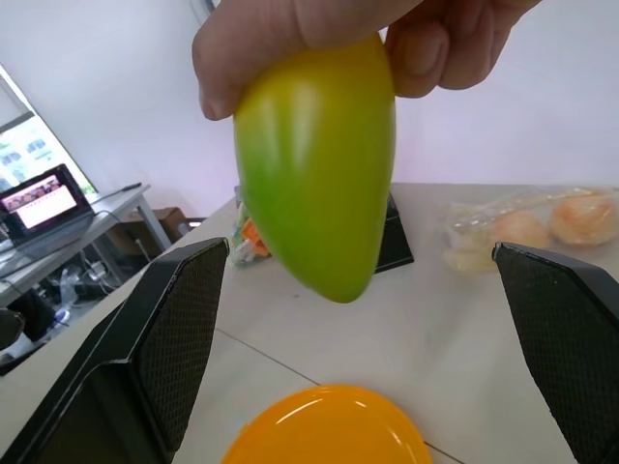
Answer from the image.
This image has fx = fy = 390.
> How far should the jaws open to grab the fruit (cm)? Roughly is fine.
Approx. 5 cm.
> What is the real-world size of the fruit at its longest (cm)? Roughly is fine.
Approx. 7 cm.
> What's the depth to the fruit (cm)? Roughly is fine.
Approx. 10 cm.
